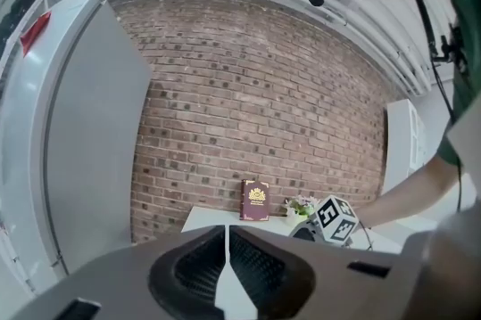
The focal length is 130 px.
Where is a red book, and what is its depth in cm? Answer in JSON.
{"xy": [255, 193], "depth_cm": 71.9}
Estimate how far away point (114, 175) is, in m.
0.517
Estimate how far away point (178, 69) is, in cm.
73.6
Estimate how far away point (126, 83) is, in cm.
47.0
